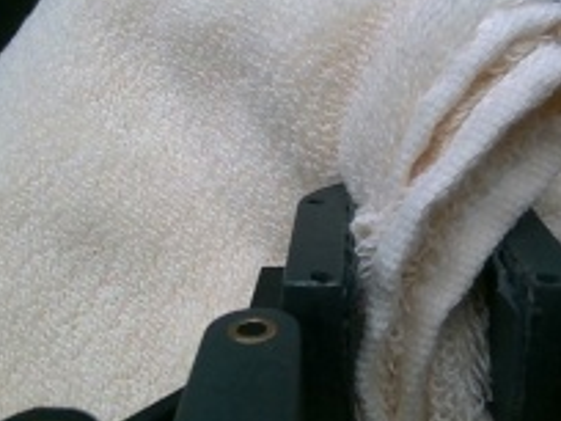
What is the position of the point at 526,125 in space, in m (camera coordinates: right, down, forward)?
(0.033, -0.011, 0.077)

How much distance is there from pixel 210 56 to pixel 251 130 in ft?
0.055

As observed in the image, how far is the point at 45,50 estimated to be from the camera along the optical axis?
0.441 ft

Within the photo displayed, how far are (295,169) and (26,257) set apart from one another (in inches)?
2.20

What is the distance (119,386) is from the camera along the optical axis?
101mm

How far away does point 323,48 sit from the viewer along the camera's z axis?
0.091 m

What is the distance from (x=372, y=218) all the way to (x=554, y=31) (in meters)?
0.035

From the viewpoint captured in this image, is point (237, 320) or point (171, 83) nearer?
point (237, 320)

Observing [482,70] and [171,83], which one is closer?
[482,70]

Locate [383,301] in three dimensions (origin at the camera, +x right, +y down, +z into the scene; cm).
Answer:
(1.4, 1.2, 7.7)

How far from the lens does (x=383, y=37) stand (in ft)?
0.281

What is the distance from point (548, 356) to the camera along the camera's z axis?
7.1 cm

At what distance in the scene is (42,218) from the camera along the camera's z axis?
118 millimetres

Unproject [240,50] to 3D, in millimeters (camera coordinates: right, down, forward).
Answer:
(-6, -26, 100)

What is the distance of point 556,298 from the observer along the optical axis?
0.068m

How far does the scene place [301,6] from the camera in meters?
0.095

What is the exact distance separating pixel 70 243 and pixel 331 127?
5.4cm

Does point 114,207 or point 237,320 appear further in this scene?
point 114,207

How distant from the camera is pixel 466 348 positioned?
8.2 centimetres

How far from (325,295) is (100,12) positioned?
88mm

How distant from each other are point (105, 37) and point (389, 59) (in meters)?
0.067
